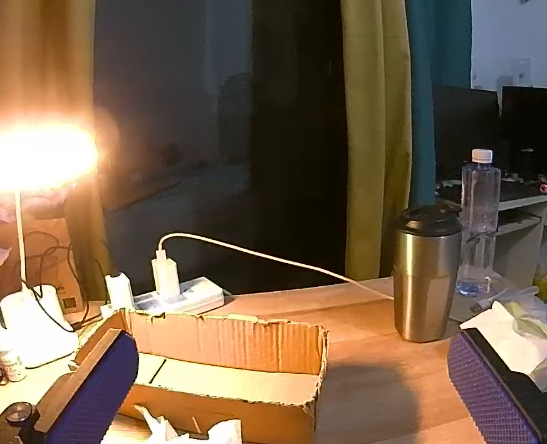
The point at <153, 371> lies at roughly 42.6 cm from the camera.
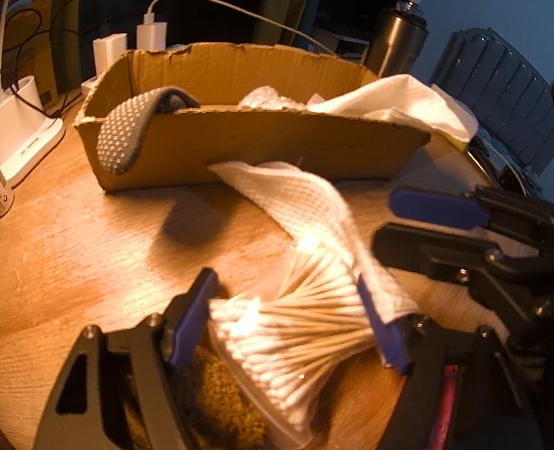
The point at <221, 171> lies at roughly 14.7 cm from the camera.
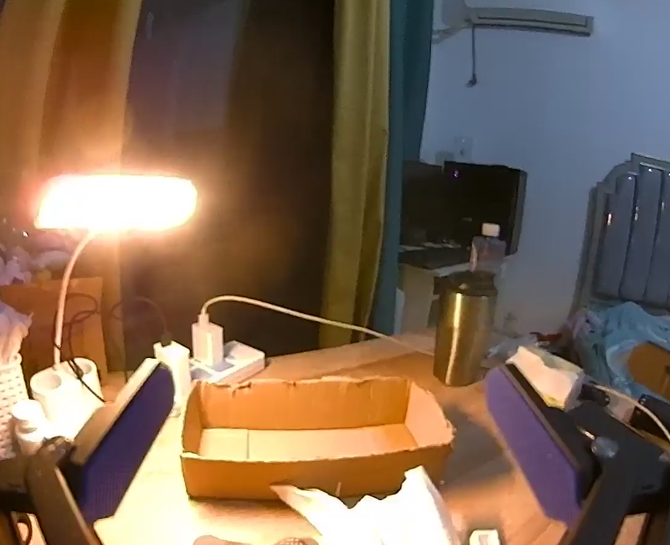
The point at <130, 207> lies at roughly 26.1 cm from the camera.
